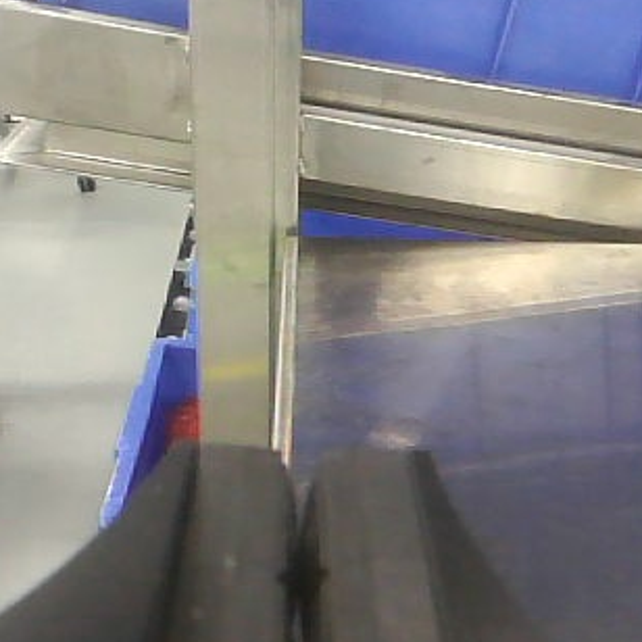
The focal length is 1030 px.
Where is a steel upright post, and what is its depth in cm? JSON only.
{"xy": [240, 132], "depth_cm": 60.8}
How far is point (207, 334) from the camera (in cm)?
64.6
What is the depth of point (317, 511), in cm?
9.9
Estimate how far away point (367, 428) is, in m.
0.403
